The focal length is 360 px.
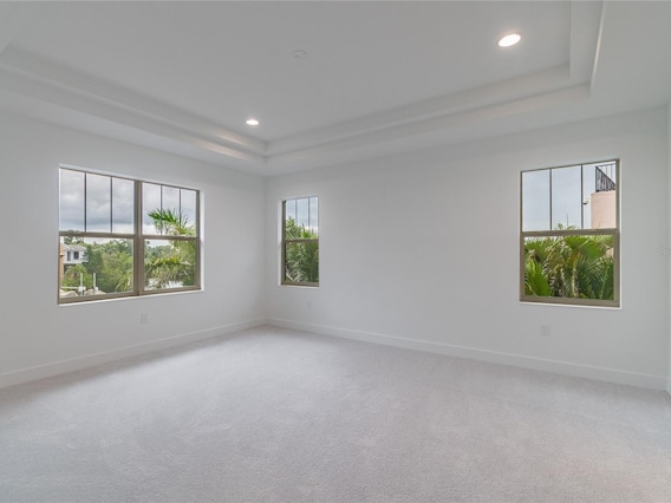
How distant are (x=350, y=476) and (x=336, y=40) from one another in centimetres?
290

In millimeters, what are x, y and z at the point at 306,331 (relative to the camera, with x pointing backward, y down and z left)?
(-5619, 1257, 465)

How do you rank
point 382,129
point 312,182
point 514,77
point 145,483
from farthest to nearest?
point 312,182
point 382,129
point 514,77
point 145,483

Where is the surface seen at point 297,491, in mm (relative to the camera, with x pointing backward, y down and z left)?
(-1895, 1279, 207)

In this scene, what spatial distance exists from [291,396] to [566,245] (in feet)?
11.5

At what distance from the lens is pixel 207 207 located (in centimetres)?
517

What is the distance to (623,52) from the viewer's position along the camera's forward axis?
2.44 metres

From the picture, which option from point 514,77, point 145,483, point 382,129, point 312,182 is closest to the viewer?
point 145,483

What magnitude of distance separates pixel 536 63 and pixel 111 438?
14.2ft

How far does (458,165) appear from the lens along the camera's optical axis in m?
4.38

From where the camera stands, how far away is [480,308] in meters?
4.23

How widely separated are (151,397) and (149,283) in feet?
6.58

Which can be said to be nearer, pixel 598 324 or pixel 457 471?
pixel 457 471

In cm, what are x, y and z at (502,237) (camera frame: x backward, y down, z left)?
(-410, -15, -188)

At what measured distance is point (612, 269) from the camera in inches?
157

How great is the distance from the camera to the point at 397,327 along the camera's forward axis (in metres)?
4.81

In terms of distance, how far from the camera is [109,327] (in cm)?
405

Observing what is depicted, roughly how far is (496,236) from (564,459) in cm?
243

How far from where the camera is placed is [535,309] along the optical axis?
3932mm

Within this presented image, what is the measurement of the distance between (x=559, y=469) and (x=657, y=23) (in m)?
2.65

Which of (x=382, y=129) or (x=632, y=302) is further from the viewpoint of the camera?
(x=382, y=129)

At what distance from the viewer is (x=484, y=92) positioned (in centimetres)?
348

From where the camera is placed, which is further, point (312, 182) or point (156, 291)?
point (312, 182)
